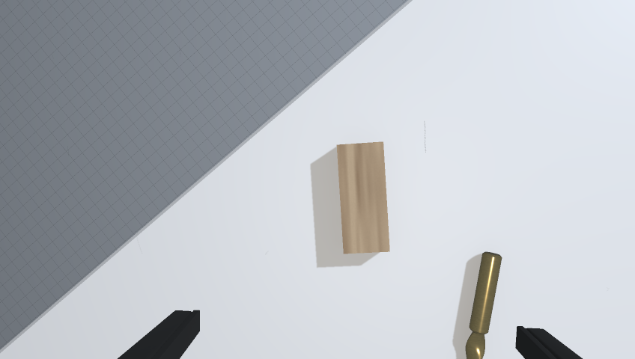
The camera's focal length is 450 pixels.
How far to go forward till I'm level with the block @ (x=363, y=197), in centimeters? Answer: 8.8 centimeters
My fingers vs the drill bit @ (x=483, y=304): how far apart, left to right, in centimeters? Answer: Right: 7.1 centimeters
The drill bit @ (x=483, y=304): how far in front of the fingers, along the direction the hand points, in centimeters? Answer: 8.7 centimeters
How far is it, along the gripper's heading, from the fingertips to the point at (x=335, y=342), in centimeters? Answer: 9.9 centimeters
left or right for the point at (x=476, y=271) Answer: Right
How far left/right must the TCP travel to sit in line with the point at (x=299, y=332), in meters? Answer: Left: 0.027 meters
